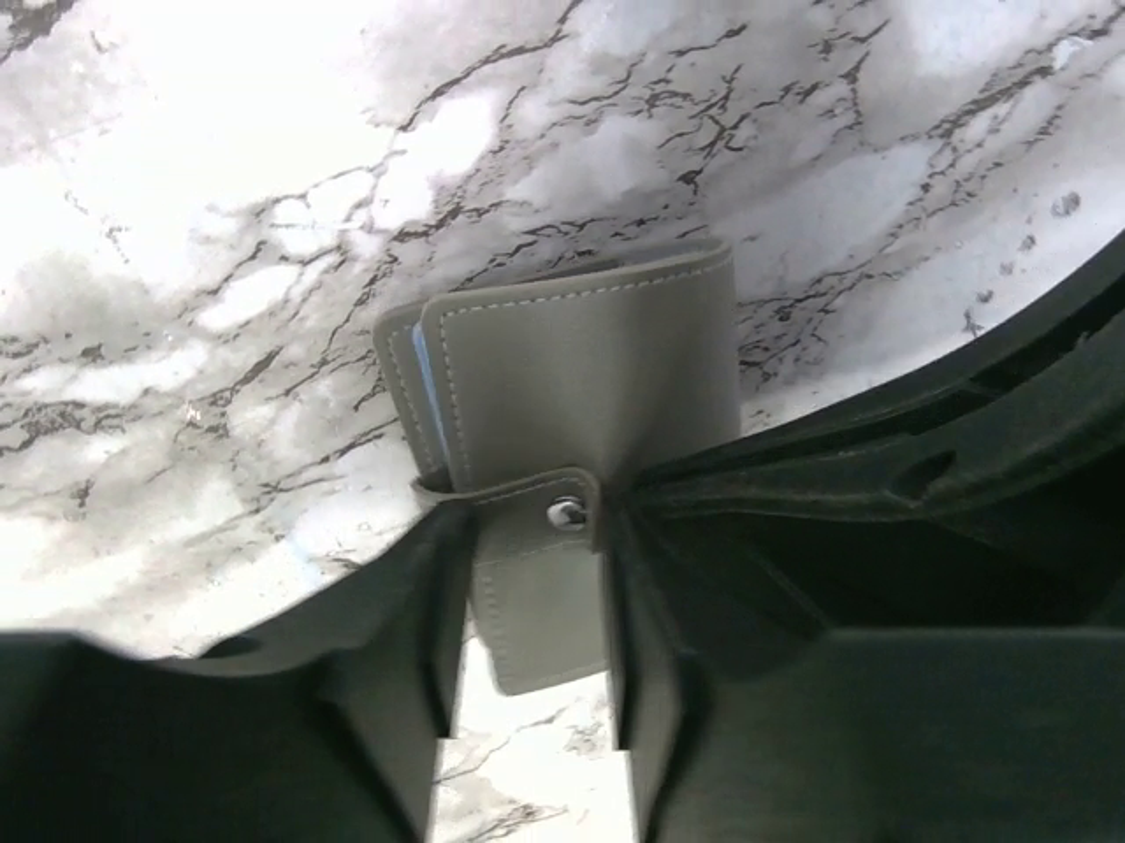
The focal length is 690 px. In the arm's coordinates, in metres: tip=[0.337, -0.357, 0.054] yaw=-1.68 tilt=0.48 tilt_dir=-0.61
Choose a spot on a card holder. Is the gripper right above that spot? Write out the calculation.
Card holder: at (540, 387)
Where the gripper would land: (535, 512)
Gap right in the image ≈ 0.002 m
Gap up in the image ≈ 0.029 m
Image right, in the arm's axes = (cos(yaw), sin(yaw)) = (cos(-1.68), sin(-1.68)) = (-0.109, -0.994)
Image up, in the arm's axes = (-sin(yaw), cos(yaw)) = (0.994, -0.109)
Move = gap right × image right + gap up × image up = 0.002 × (-0.109, -0.994) + 0.029 × (0.994, -0.109) = (0.029, -0.005) m
New position = tip + move = (0.337, -0.357) + (0.029, -0.005) = (0.366, -0.362) m
Distance to move = √(0.029² + (-0.005)²) = 0.029 m
Lined up (within 0.02 m)? 0.029 ≥ 0.02, so no
